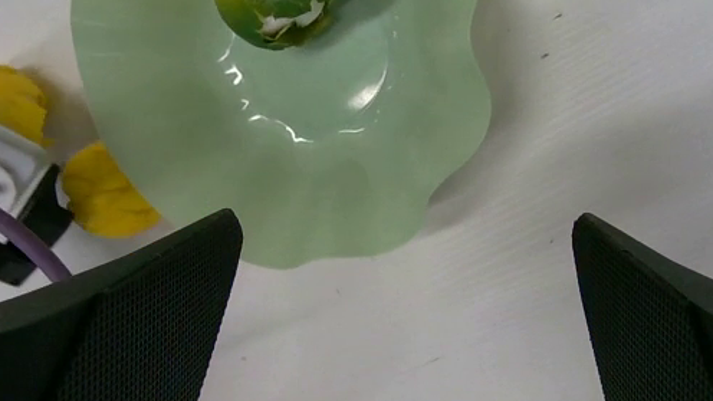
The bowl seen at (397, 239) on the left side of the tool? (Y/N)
Y.
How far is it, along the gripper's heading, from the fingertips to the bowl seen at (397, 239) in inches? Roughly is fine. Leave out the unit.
3
